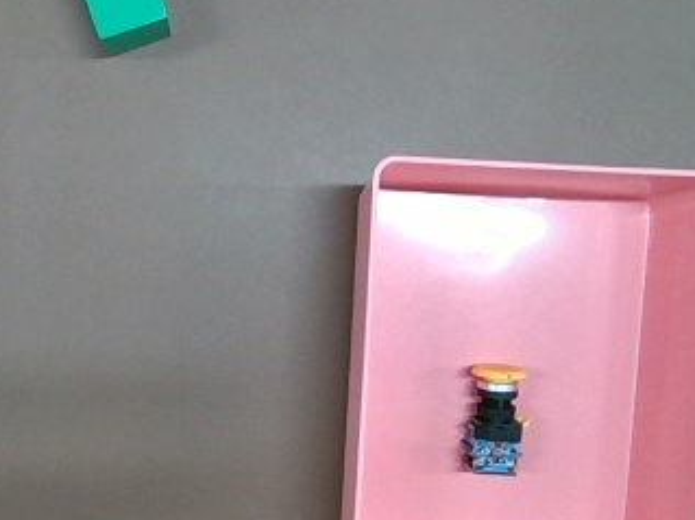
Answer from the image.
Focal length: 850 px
What depth would a depth sensor at the camera report for pixel (x=569, y=436) (millimeters)? -> Roughly 667 mm.
If I drew a straight line from pixel (x=114, y=303) to pixel (x=569, y=436), how long would it be (millimeters)? -> Estimated: 363 mm.
Work out how far pixel (x=157, y=229) is from the camera's viewpoint. Give it in millimeters. -> The depth is 617 mm.
